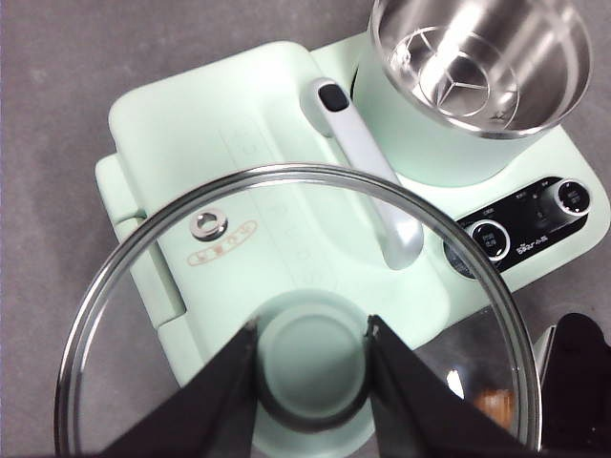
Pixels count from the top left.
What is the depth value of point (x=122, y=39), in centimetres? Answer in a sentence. From the viewpoint of this photo, point (x=122, y=39) is 43.7 cm away.
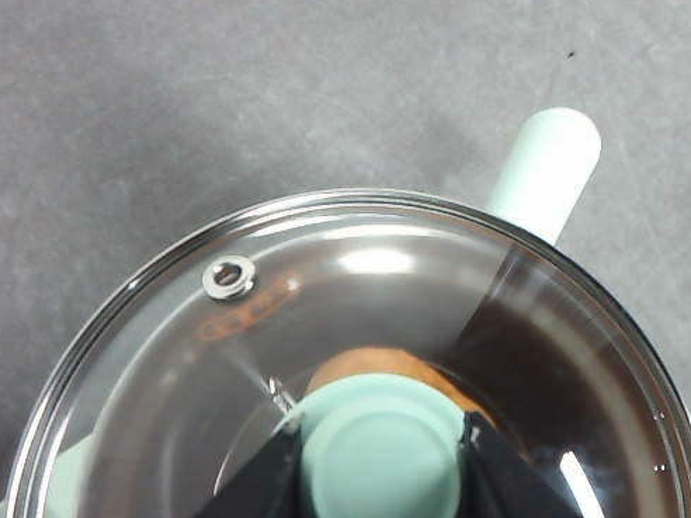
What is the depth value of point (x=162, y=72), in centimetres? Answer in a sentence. From the viewpoint of this photo, point (x=162, y=72) is 39.1 cm away.
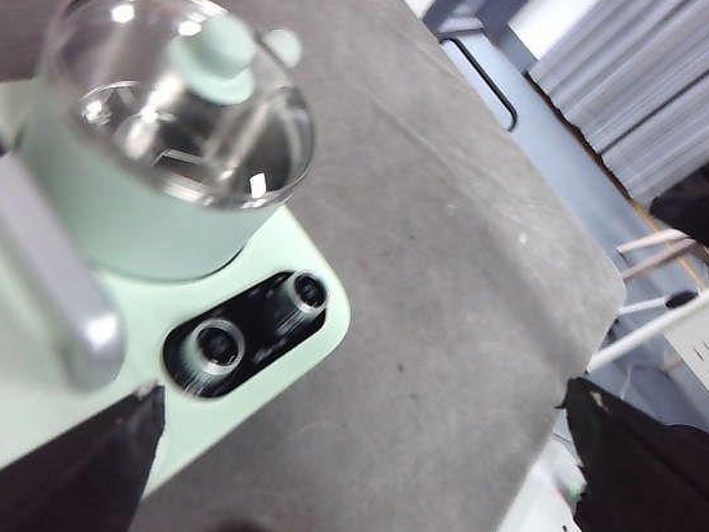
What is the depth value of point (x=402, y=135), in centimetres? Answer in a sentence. From the viewpoint of this photo, point (x=402, y=135) is 72.8 cm away.
